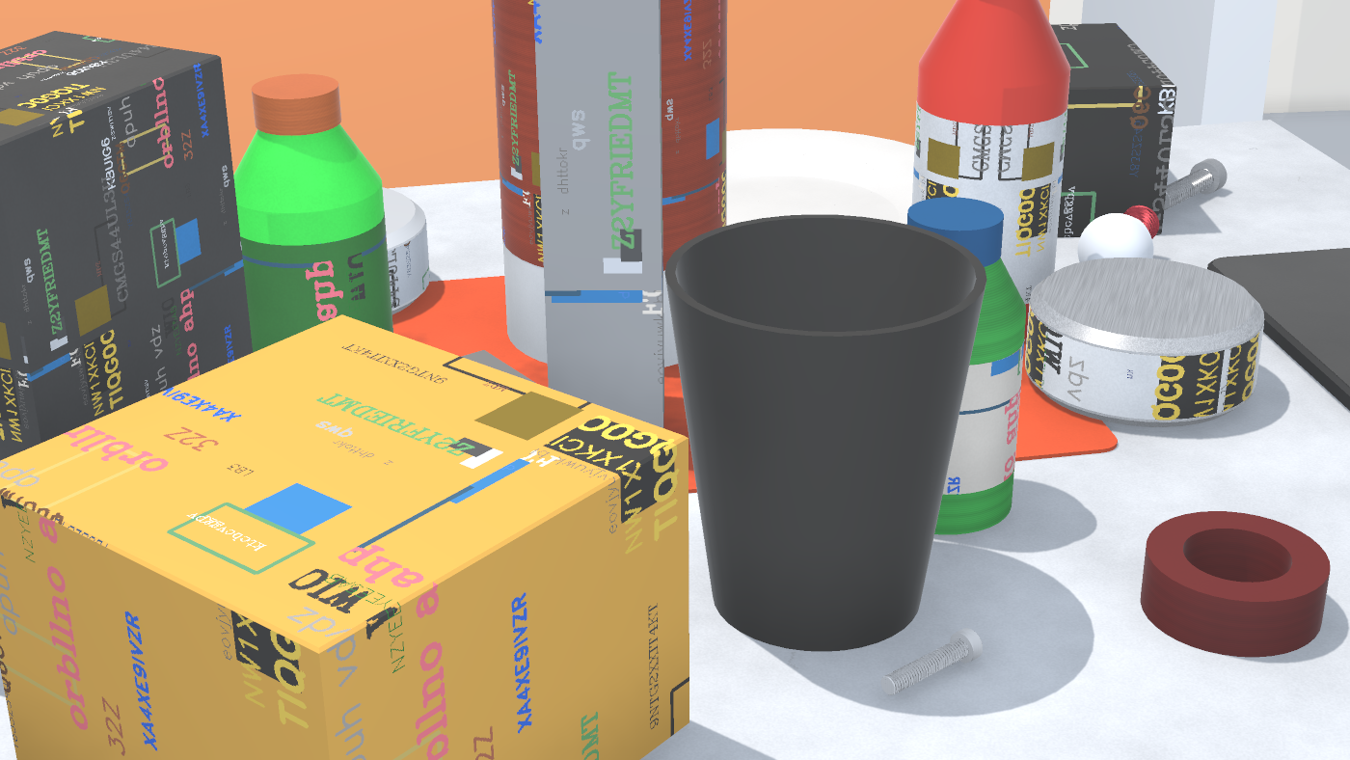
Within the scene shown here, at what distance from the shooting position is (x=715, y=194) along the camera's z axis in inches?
29.60

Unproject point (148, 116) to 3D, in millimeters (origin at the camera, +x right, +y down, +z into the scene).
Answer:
(-147, -74, 551)

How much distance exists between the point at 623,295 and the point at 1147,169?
30.7cm

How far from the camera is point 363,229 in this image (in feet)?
2.27

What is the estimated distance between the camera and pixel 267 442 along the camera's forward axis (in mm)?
510

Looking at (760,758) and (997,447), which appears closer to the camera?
(760,758)

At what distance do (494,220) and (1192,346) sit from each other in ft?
1.14

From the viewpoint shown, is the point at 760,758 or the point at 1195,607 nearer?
the point at 760,758

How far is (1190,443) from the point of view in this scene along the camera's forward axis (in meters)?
0.70

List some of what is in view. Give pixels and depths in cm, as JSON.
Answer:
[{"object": "cup", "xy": [822, 416], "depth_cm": 53.9}]

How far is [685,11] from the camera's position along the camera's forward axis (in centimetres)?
70.6

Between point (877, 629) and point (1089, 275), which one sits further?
point (1089, 275)

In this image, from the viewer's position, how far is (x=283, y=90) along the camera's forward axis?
2.242 ft

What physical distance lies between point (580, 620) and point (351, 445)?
0.07m

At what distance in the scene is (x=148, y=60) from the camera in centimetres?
57.0

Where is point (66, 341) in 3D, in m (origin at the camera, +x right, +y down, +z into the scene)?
(-0.166, -0.010, 0.539)

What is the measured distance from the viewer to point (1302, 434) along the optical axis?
2.325 ft

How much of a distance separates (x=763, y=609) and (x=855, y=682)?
0.115 ft
